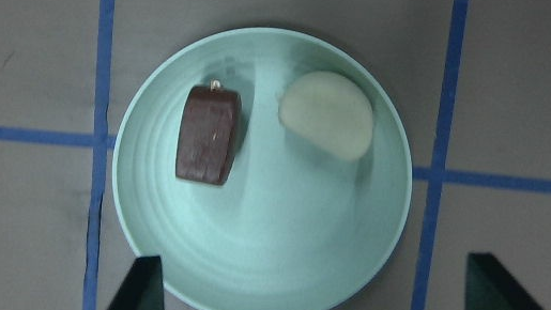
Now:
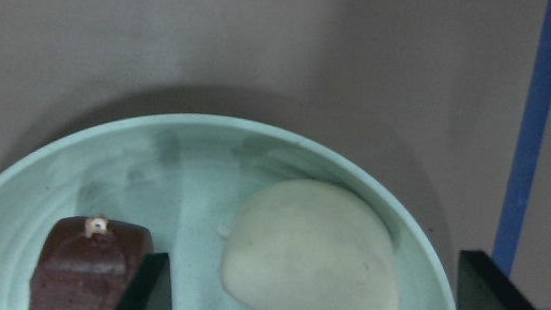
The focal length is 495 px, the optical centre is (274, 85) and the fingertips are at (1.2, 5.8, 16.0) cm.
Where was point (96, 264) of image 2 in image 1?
[215, 102]
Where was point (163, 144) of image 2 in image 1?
[246, 53]
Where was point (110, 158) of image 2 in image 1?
[218, 61]
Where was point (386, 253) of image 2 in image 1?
[367, 107]
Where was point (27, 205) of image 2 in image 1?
[173, 87]
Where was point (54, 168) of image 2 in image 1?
[189, 63]
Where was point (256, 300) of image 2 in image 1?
[296, 124]
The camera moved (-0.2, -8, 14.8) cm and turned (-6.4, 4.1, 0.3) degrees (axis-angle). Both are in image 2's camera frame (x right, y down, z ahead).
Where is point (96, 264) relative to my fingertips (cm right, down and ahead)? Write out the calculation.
In image 1: (215, 102)
Lens distortion: small
With the camera's turn undone = (215, 102) rotated by (6.4, -4.1, -0.3) degrees = (178, 47)
Disparity in y = 47 - 264 = -217 px
Pixels from centre = 47 - 85 = -38 px
Depth = (focal length * move down - pixels from centre * move ahead) / disparity = (495 * (-8) - (-38) * 14.8) / (-217) = (-3960 - (-562.4)) / (-217) = -3397.6 / (-217) = 15.7 cm
Right of the camera = (x - centre x) * depth / focal length = (96 - 274) * 15.7 / 495 = -5.6 cm
Down from the camera = (y - centre y) * depth / focal length = (264 - 85) * 15.7 / 495 = 5.7 cm
Offset = (right, down, depth) - fingertips = (-5.6, 5.7, 15.7) - (1.2, 5.8, 16.0) = (-6.8, -0.1, -0.3) cm
Between the fingers? no
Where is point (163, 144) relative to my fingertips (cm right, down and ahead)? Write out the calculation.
In image 1: (246, 53)
Lens distortion: small
With the camera's turn undone = (246, 53) rotated by (6.4, -4.1, -0.3) degrees = (209, -3)
Disparity in y = -3 - 144 = -147 px
Pixels from centre = -3 - 85 = -88 px
Depth = (focal length * move down - pixels from centre * move ahead) / disparity = (495 * (-8) - (-88) * 14.8) / (-147) = (-3960 - (-1302.4)) / (-147) = -2657.6 / (-147) = 18.1 cm
Right of the camera = (x - centre x) * depth / focal length = (163 - 274) * 18.1 / 495 = -4.1 cm
Down from the camera = (y - centre y) * depth / focal length = (144 - 85) * 18.1 / 495 = 2.2 cm
Offset = (right, down, depth) - fingertips = (-4.1, 2.2, 18.1) - (1.2, 5.8, 16.0) = (-5.3, -3.6, 2.1) cm
Between the fingers? no
